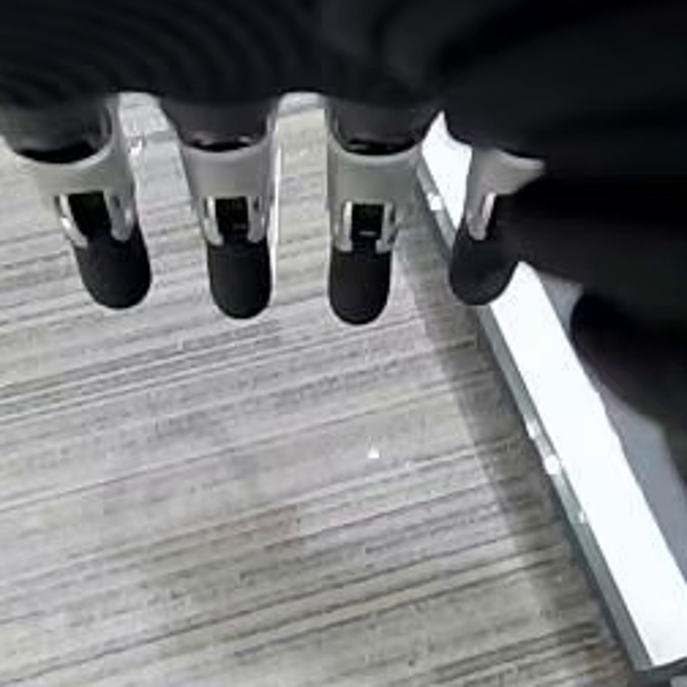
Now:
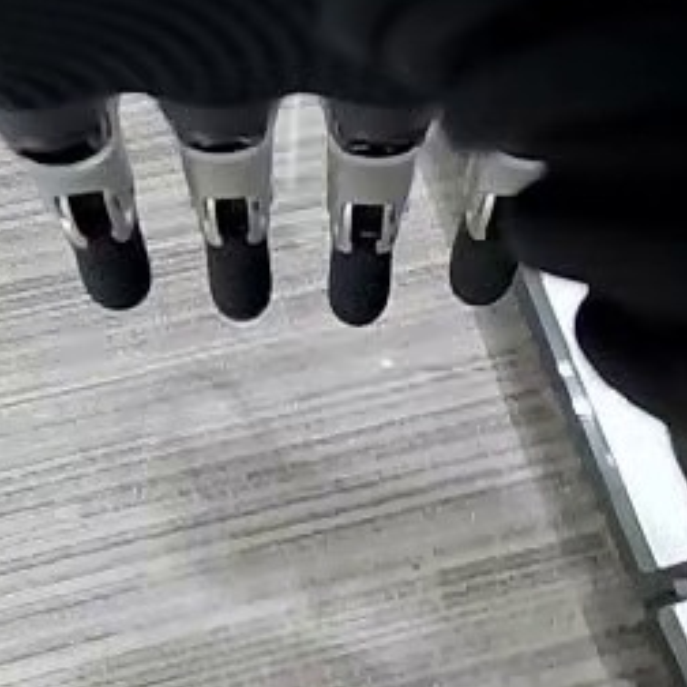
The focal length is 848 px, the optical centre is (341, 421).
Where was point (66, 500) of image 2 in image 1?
[54, 609]
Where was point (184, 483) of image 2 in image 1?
[175, 586]
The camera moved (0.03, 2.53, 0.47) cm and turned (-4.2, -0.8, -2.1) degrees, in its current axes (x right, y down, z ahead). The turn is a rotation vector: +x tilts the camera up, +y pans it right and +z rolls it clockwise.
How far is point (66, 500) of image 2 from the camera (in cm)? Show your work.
In image 1: (54, 609)
Lens distortion: small
With the camera's turn undone = (54, 609) rotated by (4.2, 0.8, 2.1) degrees = (65, 534)
Shift in y = 534 − 500 = 34 px
Pixels from centre = 534 − 421 = 113 px
Depth = (focal length × move down − pixels from centre × move ahead) / shift = (848 × 2.53 − 113 × 0.47) / 34 = (2145.44 − 53.11) / 34 = 2092.33 / 34 = 61.5 cm
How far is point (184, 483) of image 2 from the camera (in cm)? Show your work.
In image 1: (175, 586)
Lens distortion: small
With the camera's turn undone = (175, 586) rotated by (4.2, 0.8, 2.1) degrees = (184, 516)
Shift in y = 516 − 483 = 33 px
Pixels from centre = 516 − 421 = 95 px
Depth = (focal length × move down − pixels from centre × move ahead) / shift = (848 × 2.53 − 95 × 0.47) / 33 = (2145.44 − 44.65) / 33 = 2100.79 / 33 = 63.7 cm
